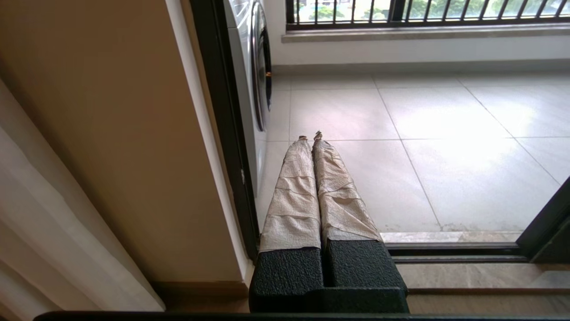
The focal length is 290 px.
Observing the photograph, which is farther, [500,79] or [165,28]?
[500,79]

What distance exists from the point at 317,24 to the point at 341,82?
522 millimetres

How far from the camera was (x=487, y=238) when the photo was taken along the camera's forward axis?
3.497 feet

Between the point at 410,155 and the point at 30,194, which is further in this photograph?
the point at 410,155

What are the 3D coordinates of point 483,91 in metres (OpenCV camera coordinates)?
(1.299, -0.451, 1.869)

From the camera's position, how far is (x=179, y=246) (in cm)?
65.7

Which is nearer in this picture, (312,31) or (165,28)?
(165,28)

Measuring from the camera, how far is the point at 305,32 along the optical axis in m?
2.097

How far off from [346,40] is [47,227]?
6.857 ft

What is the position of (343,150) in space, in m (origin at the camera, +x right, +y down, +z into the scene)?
(0.306, -0.050, 1.505)

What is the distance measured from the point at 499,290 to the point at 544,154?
3.046 ft

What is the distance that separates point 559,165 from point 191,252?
1.703m

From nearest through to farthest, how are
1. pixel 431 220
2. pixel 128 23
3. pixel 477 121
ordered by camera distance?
pixel 128 23 < pixel 431 220 < pixel 477 121

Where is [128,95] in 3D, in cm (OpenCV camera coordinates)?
(-22.3, -9.3, 41.2)

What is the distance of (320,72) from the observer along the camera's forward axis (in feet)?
7.096

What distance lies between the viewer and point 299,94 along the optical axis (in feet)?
6.417

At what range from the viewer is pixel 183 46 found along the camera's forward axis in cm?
40.6

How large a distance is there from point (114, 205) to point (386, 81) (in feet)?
6.231

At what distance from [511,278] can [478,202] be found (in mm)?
376

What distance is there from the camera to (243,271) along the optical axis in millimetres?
844

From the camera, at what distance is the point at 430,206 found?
1.224 m

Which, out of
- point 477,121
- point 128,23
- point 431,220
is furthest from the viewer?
point 477,121

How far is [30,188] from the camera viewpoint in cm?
35.7
